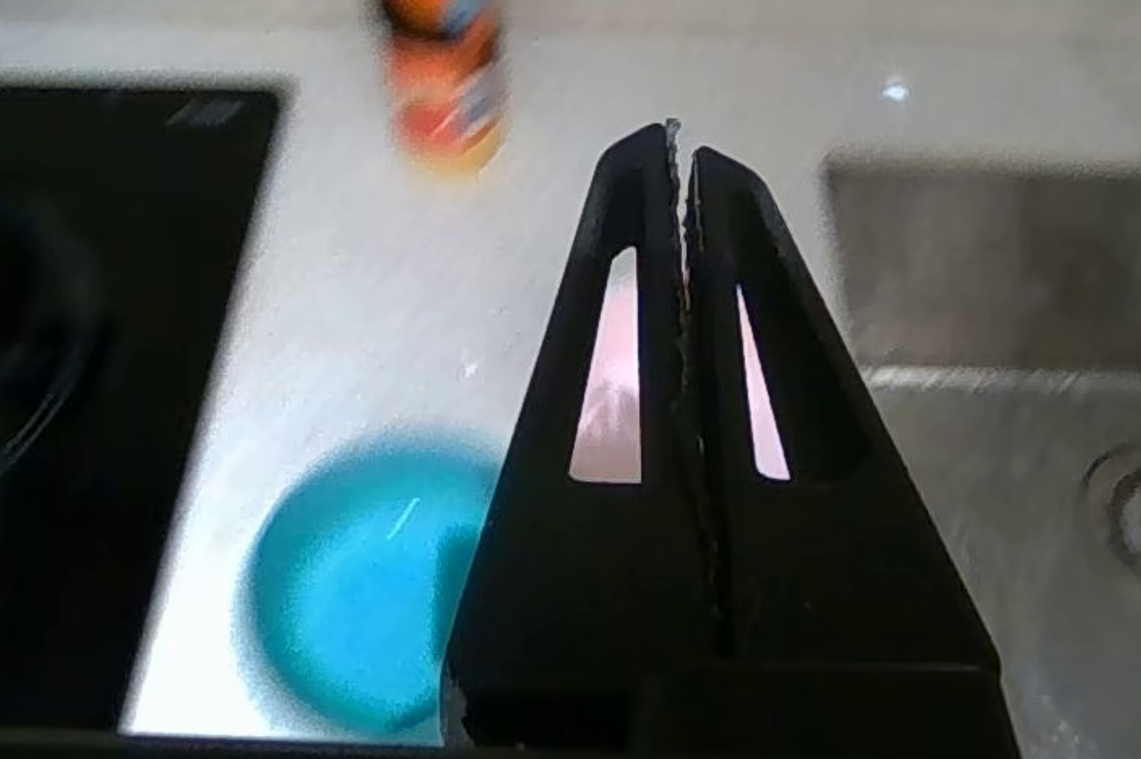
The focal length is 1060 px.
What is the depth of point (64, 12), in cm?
63.4
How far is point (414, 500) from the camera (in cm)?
43.0
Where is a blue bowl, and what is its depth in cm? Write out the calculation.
Pixel: (364, 583)
Opposite edges: (322, 717), (393, 440)
Apparent size = √((393 − 322)² + (717 − 440)²) = 286 px
True size ≈ 10.4 cm
Depth = focal length × true size / apparent size = 1060 × 10.4 / 286 = 38.5 cm
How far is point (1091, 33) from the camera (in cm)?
63.5
